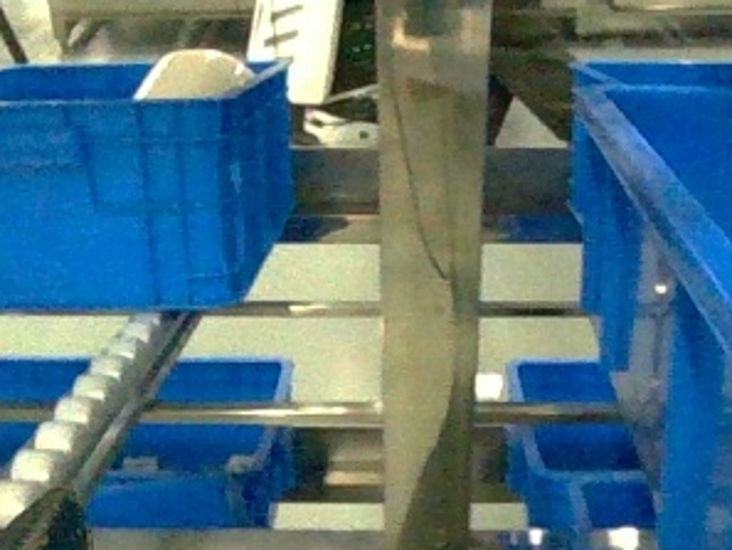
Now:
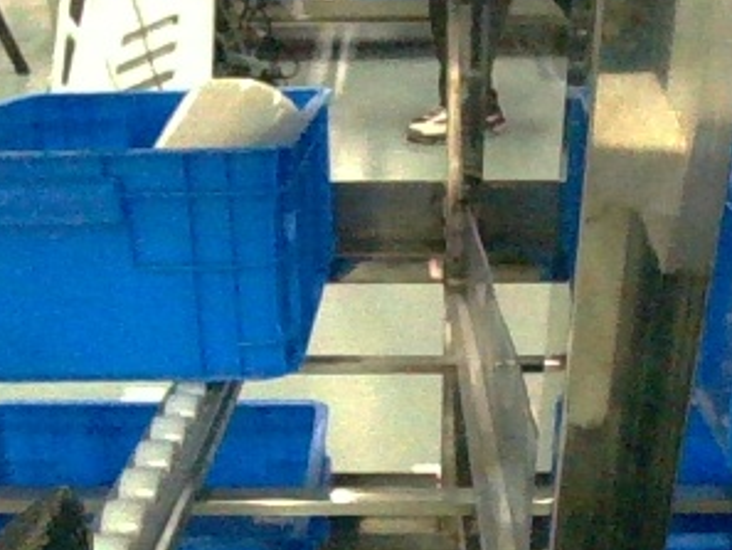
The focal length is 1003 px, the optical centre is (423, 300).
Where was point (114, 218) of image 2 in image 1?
[75, 161]
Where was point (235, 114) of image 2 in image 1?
[199, 80]
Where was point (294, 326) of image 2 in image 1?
[239, 263]
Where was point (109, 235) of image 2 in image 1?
[71, 176]
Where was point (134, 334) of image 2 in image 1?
[94, 266]
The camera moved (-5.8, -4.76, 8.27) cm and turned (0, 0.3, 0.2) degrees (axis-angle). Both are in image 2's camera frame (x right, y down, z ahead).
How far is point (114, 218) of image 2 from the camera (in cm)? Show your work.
Match in image 1: (75, 161)
Lens distortion: small
Corrected for the turn = (75, 161) rotated by (0, -0.3, -0.2) degrees = (69, 162)
Parallax in y = 162 − 218 = -56 px
Pixels from centre = 162 − 300 = -138 px
Depth = (focal length × move down − pixels from centre × move ahead) / parallax = (1003 × (-4.76) − (-138) × 8.27) / (-56) = (-4774.28 − (-1141.26)) / (-56) = -3633.02 / (-56) = 64.9 cm
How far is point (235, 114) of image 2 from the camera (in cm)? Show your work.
Match in image 1: (199, 80)
Lens distortion: small
Corrected for the turn = (199, 80) rotated by (0, -0.3, -0.2) degrees = (193, 81)
Parallax in x = 193 − 235 = -42 px
Pixels from centre = 193 − 423 = -230 px
Depth = (focal length × move right − pixels from centre × move ahead) / parallax = (1003 × (-5.8) − (-230) × 8.27) / (-42) = (-5817.4 − (-1902.1)) / (-42) = -3915.3 / (-42) = 93.2 cm
